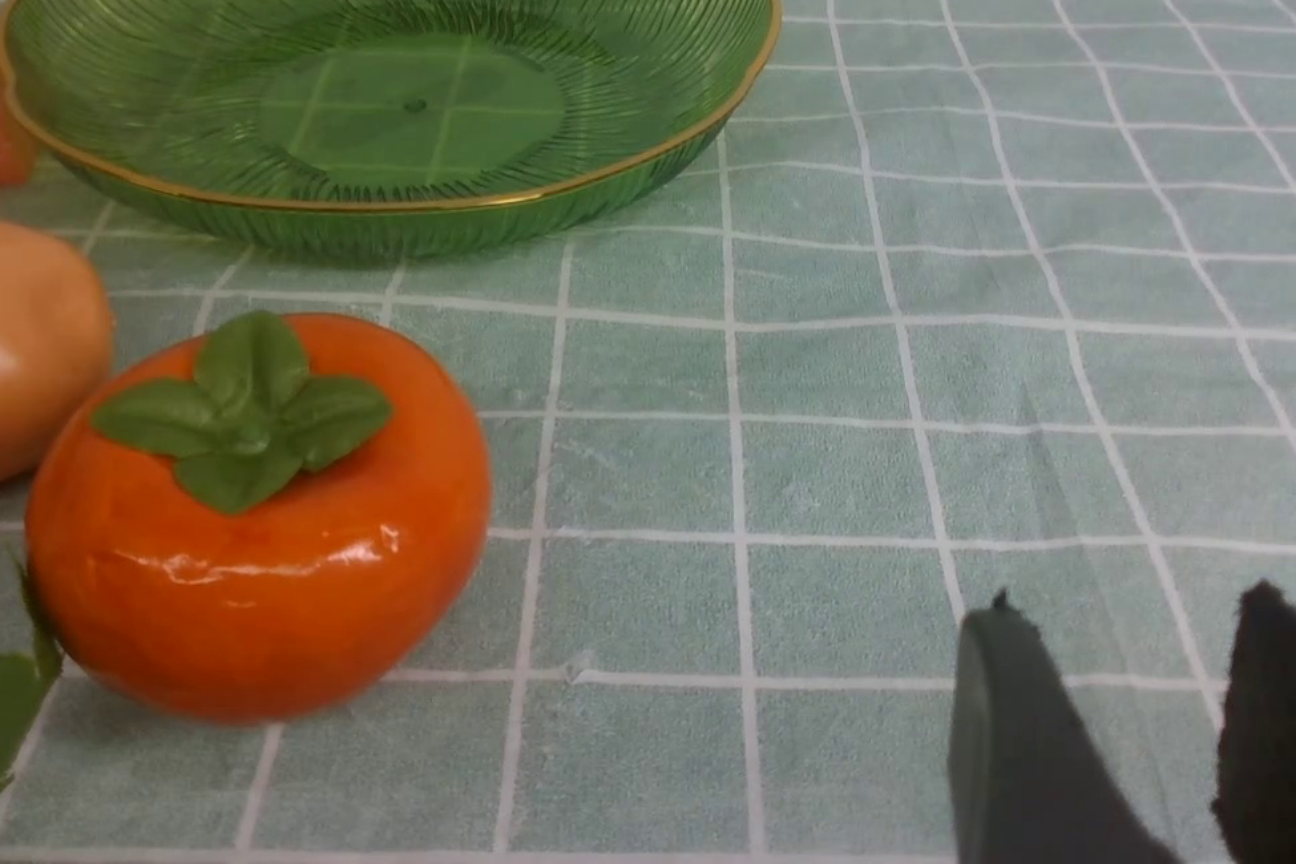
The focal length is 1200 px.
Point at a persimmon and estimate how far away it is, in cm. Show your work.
Pixel: (258, 513)
Opposite edges: (52, 625), (475, 413)
Size in the image = sqrt((475 - 52)^2 + (625 - 413)^2) = 473 px
Physical size ≈ 8.7 cm
Distance from the camera = focal length * physical size / size in the image = 1200 * 8.7 / 473 = 22.1 cm
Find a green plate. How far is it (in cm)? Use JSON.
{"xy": [358, 84], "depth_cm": 44.2}
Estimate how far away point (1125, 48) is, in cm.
47.9
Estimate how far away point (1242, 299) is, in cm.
36.0
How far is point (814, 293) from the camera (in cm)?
35.8
